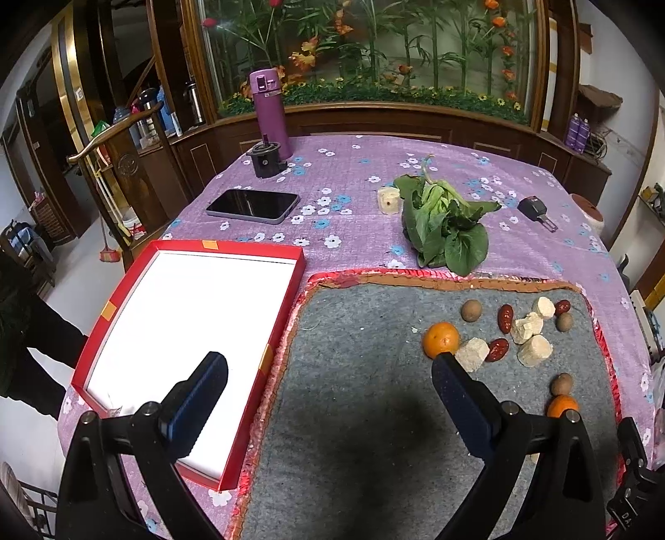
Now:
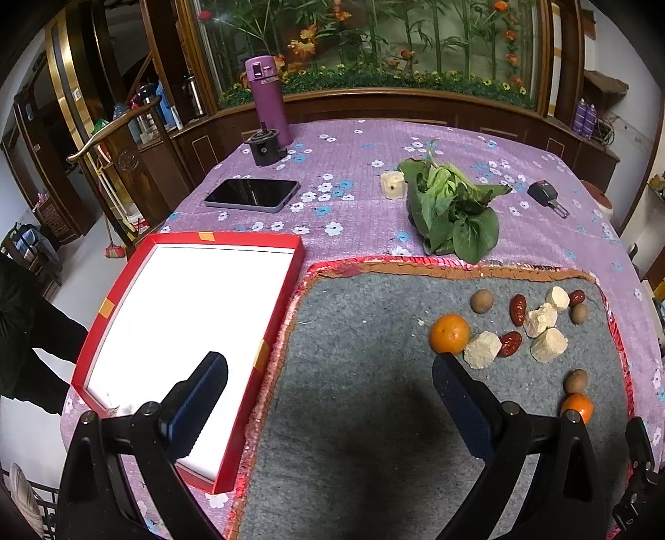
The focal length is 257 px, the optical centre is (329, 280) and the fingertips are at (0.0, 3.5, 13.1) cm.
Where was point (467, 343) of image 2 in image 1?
[457, 349]
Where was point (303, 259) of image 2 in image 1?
[304, 270]
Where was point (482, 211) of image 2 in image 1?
[472, 226]
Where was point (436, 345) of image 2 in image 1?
[429, 350]
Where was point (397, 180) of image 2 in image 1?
[393, 196]
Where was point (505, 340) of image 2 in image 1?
[493, 346]
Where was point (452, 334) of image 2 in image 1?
[444, 340]
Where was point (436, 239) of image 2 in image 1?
[429, 252]
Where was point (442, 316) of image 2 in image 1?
[433, 324]
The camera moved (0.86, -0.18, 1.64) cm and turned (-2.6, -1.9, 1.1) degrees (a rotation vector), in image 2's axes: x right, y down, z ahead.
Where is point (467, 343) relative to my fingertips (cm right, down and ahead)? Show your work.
Same point in image 1: (457, 349)
Lens distortion: too large to triangulate
Estimated depth ≈ 17.8 cm
Right of the camera ≈ 10.9 cm
Down from the camera ≈ 5.0 cm
From the fingertips = (right, down, depth) − fingertips = (10.9, 5.0, 17.8) − (0.0, 3.5, 13.1) = (10.9, 1.5, 4.7) cm
If I closed now, would that point be between the fingertips? no
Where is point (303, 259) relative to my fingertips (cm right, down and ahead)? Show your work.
Same point in image 1: (304, 270)
Lens distortion: small
Without the rotation = (304, 270) rotated by (2.6, 1.9, -1.1) degrees = (312, 259)
Parallax in x = 312 − 303 = 9 px, too small to triangulate
Estimated depth ≈ 27.4 cm
Right of the camera = (x − centre x) × depth / focal length = (303 − 329) × 27.4 / 257 = -2.8 cm
Down from the camera = (y − centre y) × depth / focal length = (259 − 280) × 27.4 / 257 = -2.2 cm
From the fingertips = (right, down, depth) − fingertips = (-2.8, -2.2, 27.4) − (0.0, 3.5, 13.1) = (-2.8, -5.7, 14.3) cm
If I closed now, would that point be between the fingertips? no
